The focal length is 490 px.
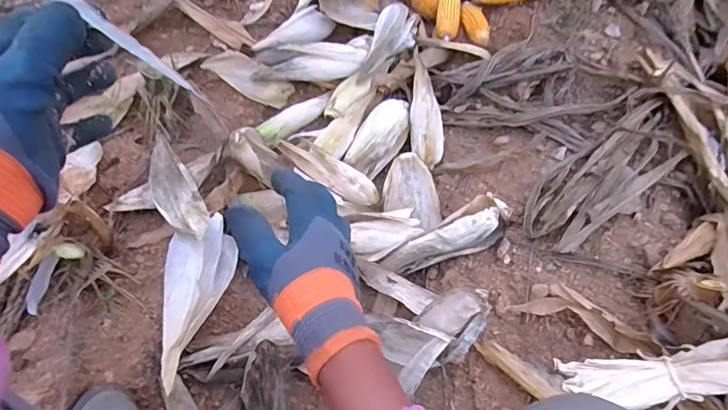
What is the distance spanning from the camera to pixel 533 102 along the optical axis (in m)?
0.881

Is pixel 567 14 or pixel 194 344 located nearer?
pixel 194 344

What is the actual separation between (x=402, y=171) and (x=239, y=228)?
53.7 centimetres

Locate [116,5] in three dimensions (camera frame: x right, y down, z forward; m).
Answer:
(-0.477, -0.384, 0.936)

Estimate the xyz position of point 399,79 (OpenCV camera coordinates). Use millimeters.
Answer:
(69, -240, 936)

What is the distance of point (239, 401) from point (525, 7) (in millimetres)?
930

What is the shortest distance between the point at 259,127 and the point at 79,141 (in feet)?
1.668

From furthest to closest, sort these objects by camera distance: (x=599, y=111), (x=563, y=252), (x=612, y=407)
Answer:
(x=599, y=111), (x=563, y=252), (x=612, y=407)

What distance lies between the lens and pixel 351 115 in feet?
2.909

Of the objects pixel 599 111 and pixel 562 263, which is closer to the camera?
pixel 562 263

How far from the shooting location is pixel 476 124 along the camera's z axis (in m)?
0.903

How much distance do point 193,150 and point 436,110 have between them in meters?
0.432

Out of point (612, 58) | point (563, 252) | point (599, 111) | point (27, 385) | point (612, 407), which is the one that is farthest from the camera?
point (612, 58)

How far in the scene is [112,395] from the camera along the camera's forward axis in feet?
2.017

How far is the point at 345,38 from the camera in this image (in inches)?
39.97

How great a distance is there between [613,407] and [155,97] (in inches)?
29.00

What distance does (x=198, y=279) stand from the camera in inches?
26.91

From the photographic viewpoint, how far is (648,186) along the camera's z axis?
76.7 cm

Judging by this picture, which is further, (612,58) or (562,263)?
(612,58)

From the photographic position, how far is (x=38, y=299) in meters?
0.677

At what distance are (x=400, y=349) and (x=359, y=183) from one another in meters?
0.278

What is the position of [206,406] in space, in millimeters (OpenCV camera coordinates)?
(-222, 284, 688)

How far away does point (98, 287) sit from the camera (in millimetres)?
674
